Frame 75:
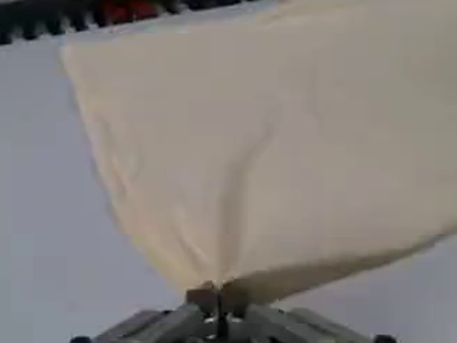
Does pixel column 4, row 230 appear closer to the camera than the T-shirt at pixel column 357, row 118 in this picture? Yes.
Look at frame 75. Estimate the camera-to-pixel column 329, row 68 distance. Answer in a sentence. Pixel column 329, row 68 is at a depth of 47.7 cm.
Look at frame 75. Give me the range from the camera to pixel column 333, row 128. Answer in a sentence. From the lens, pixel column 333, row 128 is about 37.6 cm away.
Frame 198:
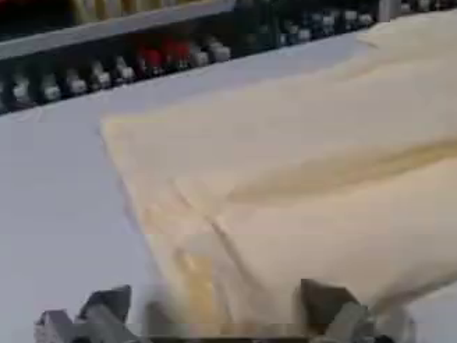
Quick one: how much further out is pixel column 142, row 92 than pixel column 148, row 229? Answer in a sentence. The depth of pixel column 142, row 92 exceeds that of pixel column 148, row 229 by 21.2 cm.
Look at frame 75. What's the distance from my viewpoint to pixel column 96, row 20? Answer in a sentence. The camera is separated from pixel column 96, row 20 by 140.2 cm.
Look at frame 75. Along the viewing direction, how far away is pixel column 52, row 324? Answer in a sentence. Along the camera's viewing axis, pixel column 52, row 324 is 22.3 cm out.
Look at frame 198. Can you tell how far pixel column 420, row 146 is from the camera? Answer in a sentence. Pixel column 420, row 146 is at a depth of 35.2 cm.
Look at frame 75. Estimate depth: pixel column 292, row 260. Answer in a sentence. Pixel column 292, row 260 is at a depth of 25.6 cm.
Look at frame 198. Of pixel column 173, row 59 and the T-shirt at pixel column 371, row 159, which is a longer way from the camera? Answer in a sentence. When pixel column 173, row 59 and the T-shirt at pixel column 371, row 159 are compared by camera distance, the farther is pixel column 173, row 59.
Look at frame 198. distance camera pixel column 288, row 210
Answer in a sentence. Along the camera's viewing axis, pixel column 288, row 210 is 29.6 cm out.
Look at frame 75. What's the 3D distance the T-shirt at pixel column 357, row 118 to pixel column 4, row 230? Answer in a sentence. The distance of the T-shirt at pixel column 357, row 118 from pixel column 4, row 230 is about 28.3 cm.
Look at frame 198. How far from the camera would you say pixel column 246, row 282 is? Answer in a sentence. Along the camera's viewing axis, pixel column 246, row 282 is 24.6 cm out.
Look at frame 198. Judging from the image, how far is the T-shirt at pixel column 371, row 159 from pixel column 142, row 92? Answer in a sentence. The vector from the T-shirt at pixel column 371, row 159 to pixel column 142, row 92 has a length of 26.9 cm.
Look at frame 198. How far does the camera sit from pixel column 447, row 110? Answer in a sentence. The range from the camera to pixel column 447, row 110 is 39.9 cm.
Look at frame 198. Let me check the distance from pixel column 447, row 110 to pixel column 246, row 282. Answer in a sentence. The distance from pixel column 447, row 110 to pixel column 246, row 282 is 25.5 cm.
